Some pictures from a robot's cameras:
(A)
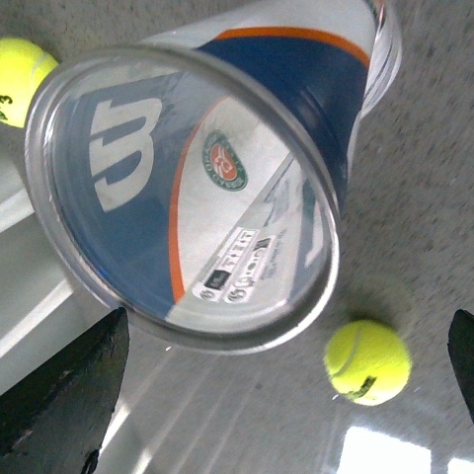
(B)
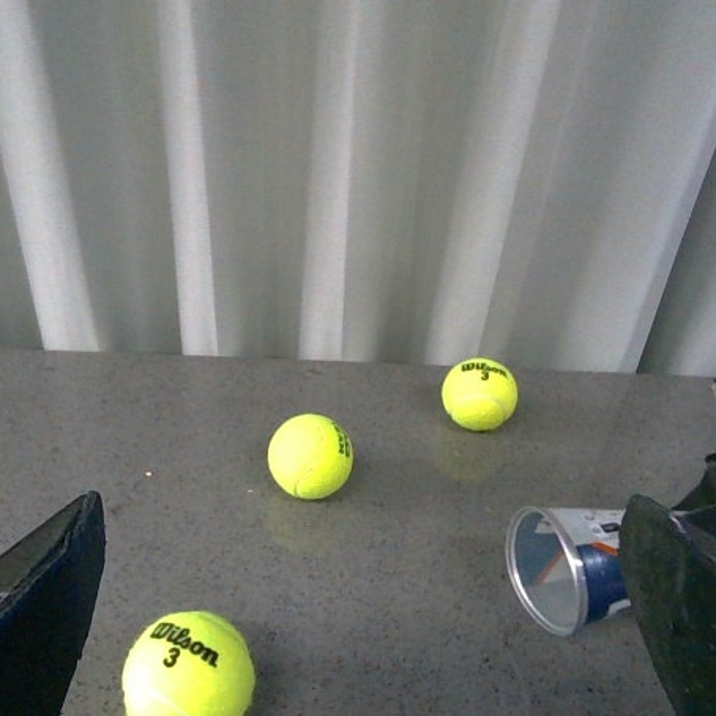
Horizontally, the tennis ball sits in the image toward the left.
